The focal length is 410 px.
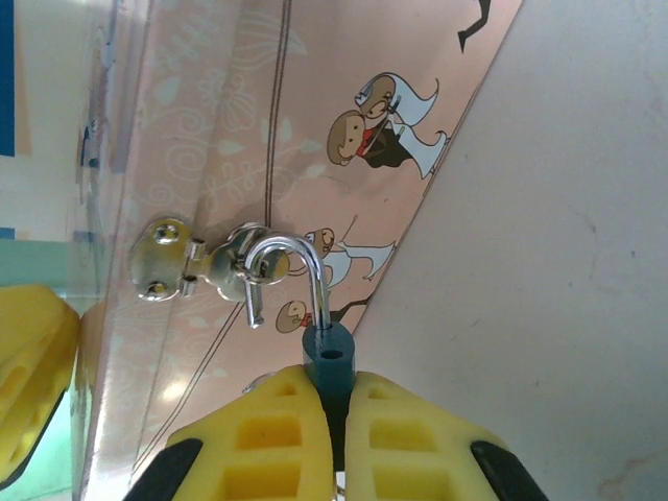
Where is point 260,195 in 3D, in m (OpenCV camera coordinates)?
(-0.016, -0.013, 0.095)

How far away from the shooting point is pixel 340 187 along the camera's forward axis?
10.9 centimetres

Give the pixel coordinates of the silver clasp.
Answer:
[177,266]

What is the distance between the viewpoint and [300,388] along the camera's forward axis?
8.4 cm

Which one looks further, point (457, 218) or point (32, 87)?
point (32, 87)

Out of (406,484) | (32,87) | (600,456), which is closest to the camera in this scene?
(406,484)

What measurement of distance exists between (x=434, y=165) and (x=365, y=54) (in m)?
0.04

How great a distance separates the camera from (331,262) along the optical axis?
126mm

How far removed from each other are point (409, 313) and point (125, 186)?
3.58 inches

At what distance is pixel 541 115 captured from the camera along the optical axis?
10.0 centimetres

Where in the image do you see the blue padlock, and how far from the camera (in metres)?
[332, 355], 0.088 metres

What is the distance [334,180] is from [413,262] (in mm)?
43

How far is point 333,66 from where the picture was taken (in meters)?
0.09

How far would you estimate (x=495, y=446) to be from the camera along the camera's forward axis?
0.213 ft

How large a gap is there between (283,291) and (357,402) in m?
0.05

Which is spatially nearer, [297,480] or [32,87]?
[297,480]

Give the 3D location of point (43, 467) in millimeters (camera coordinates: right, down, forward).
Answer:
(-282, 212, 397)

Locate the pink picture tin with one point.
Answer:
(209,125)

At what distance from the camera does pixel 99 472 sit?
0.381ft

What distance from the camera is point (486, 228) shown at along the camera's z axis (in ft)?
0.36
